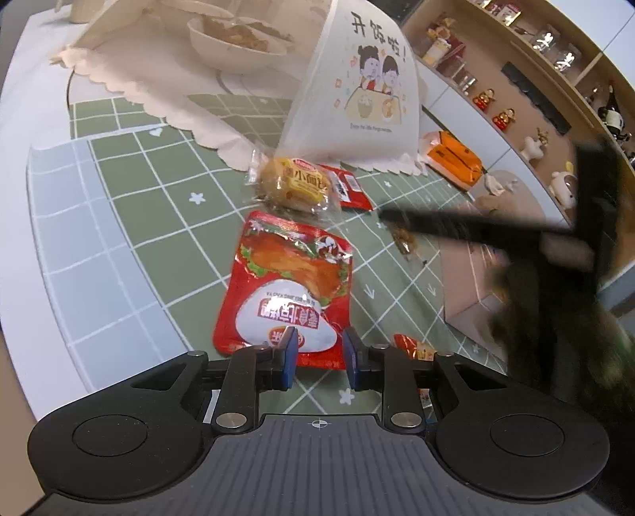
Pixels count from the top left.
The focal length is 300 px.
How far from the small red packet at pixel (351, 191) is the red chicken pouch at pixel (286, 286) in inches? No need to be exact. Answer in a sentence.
It's about 7 inches.
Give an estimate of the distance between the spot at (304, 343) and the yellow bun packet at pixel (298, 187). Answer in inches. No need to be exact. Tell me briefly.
About 5 inches apart.
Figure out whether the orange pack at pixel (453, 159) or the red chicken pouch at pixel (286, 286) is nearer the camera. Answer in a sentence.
Pretty sure it's the red chicken pouch.
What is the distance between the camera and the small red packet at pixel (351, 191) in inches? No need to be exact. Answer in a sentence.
The small red packet at pixel (351, 191) sits about 14 inches away.
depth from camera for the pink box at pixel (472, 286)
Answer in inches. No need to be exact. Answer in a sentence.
The depth is 12 inches.
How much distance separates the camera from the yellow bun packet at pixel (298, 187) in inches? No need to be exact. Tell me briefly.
Roughly 10 inches.
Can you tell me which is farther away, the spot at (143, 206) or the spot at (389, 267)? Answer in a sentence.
The farther one is the spot at (389, 267).
